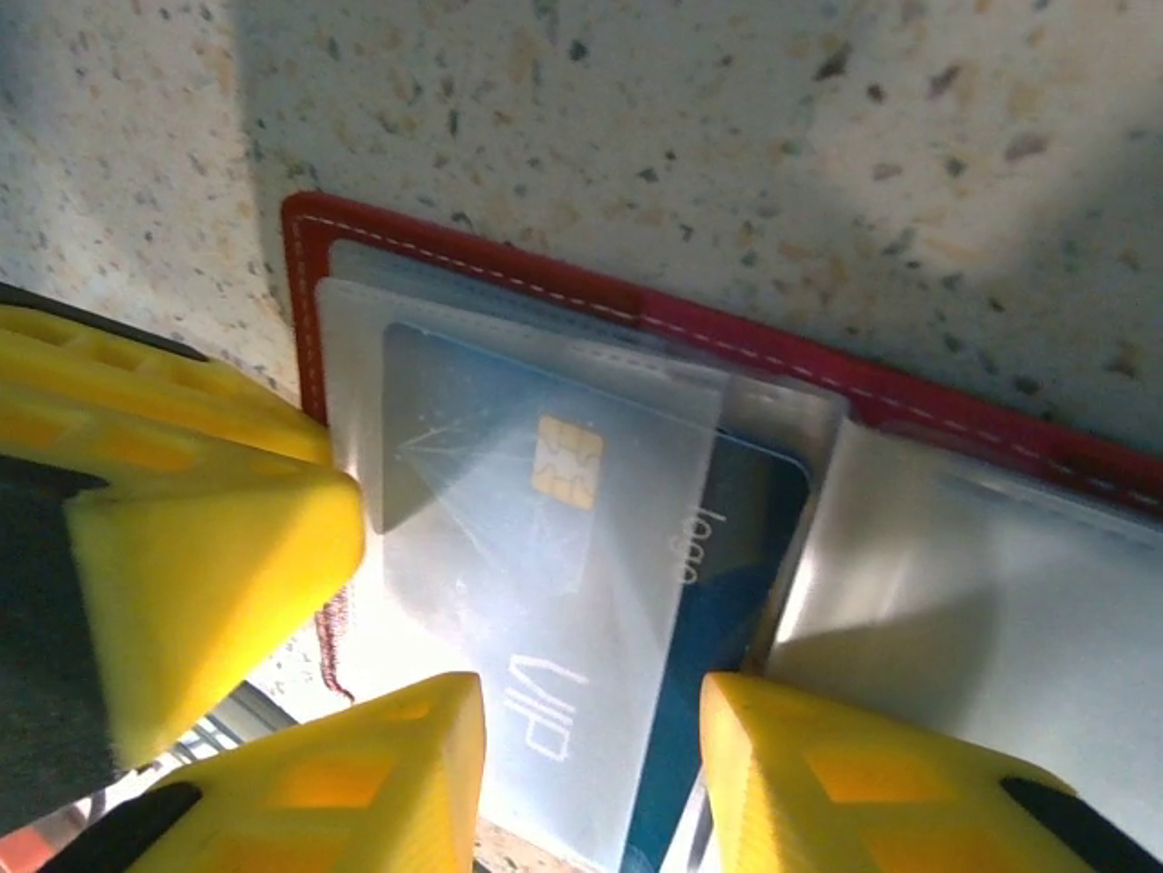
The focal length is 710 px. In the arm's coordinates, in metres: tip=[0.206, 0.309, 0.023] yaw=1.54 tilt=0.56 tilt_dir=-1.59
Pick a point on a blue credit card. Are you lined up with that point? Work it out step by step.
Blue credit card: at (736, 544)
Where the gripper would land: (626, 668)
Error right in the picture ~ 0.014 m
Error up in the picture ~ 0.026 m
Picture right, in the arm's axes = (cos(yaw), sin(yaw)) = (cos(1.54), sin(1.54)) = (0.031, 1.000)
Picture up, in the arm's axes = (-sin(yaw), cos(yaw)) = (-1.000, 0.031)
Move = error right * picture right + error up * picture up = 0.014 * (0.031, 1.000) + 0.026 * (-1.000, 0.031) = (-0.026, 0.015) m
Goal = tip + move = (0.206, 0.309) + (-0.026, 0.015) = (0.180, 0.324) m
Distance to move = sqrt((-0.026)**2 + 0.015**2) = 0.030 m
Lined up (within 0.02 m)? 0.030 >= 0.02, so no
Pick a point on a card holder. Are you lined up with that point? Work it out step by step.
Card holder: at (909, 410)
Where the gripper would land: (626, 668)
Error right in the picture ~ 0.029 m
Error up in the picture ~ 0.045 m
Picture right, in the arm's axes = (cos(yaw), sin(yaw)) = (cos(1.54), sin(1.54)) = (0.031, 1.000)
Picture up, in the arm's axes = (-sin(yaw), cos(yaw)) = (-1.000, 0.031)
Move = error right * picture right + error up * picture up = 0.029 * (0.031, 1.000) + 0.045 * (-1.000, 0.031) = (-0.044, 0.030) m
Goal = tip + move = (0.206, 0.309) + (-0.044, 0.030) = (0.162, 0.339) m
Distance to move = sqrt((-0.044)**2 + 0.030**2) = 0.053 m
Lined up (within 0.02 m)? 0.053 >= 0.02, so no
